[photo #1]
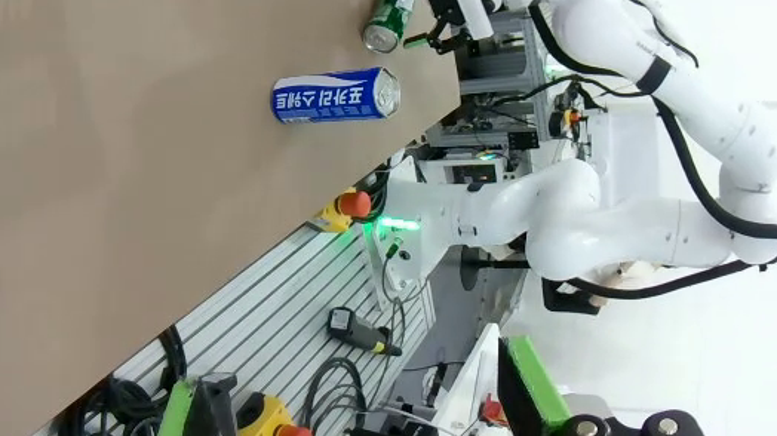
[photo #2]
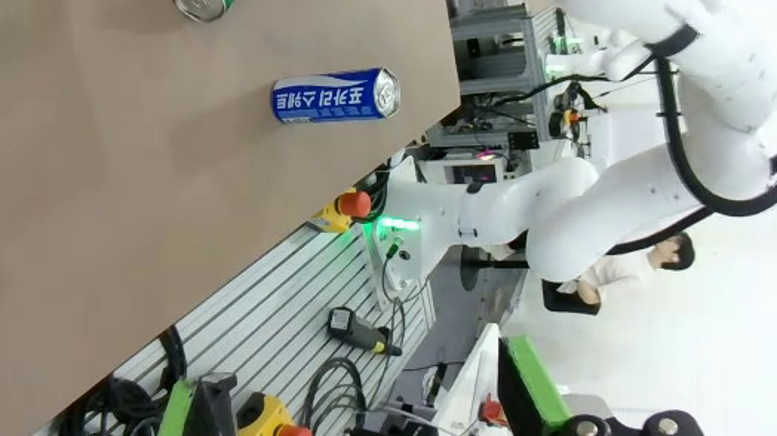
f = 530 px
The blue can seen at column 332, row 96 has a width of 2.1 inches.
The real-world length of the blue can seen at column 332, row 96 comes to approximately 5.6 inches.
